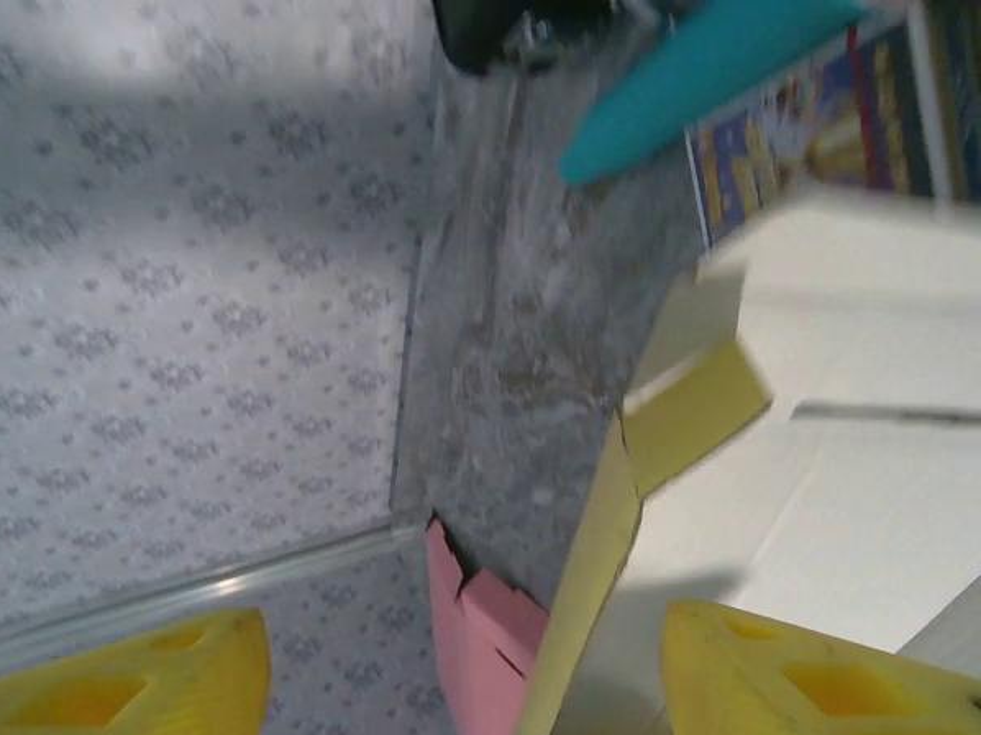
### Would the hand remain short of the blue tube at x=735, y=41 following a 3 inches forward move along its axis?
yes

### The blue tube at x=735, y=41 — how much sideways and how much up or down to line up? Round it. Don't use digits.
right three inches / up three inches

